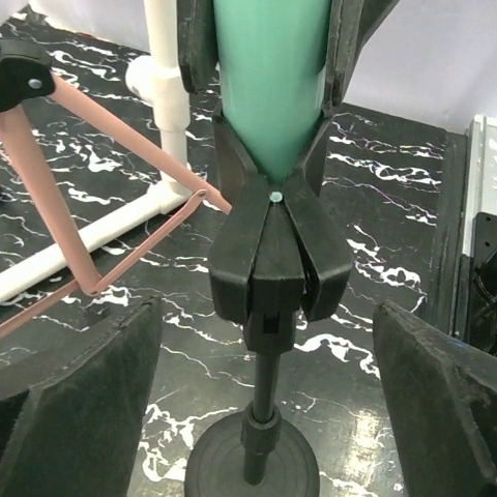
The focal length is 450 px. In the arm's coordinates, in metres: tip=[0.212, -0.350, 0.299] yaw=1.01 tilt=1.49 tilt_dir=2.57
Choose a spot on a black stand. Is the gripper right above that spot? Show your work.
Black stand: at (279, 258)
Spot straight below the gripper: (265, 306)
Offset right in the picture ≈ 0.002 m
Offset up in the picture ≈ -0.003 m
Picture right, in the arm's axes = (cos(yaw), sin(yaw)) = (cos(1.01), sin(1.01)) = (0.532, 0.847)
Picture up, in the arm's axes = (-sin(yaw), cos(yaw)) = (-0.847, 0.532)
Move = offset right * picture right + offset up * picture up = 0.002 * (0.532, 0.847) + (-0.003) * (-0.847, 0.532) = (0.004, 0.000) m
Goal = tip + move = (0.212, -0.350) + (0.004, 0.000) = (0.216, -0.350) m
Distance to move = sqrt(0.004^2 + 0.000^2) = 0.004 m
Lined up (within 0.02 m)? 0.004 < 0.02, so yes
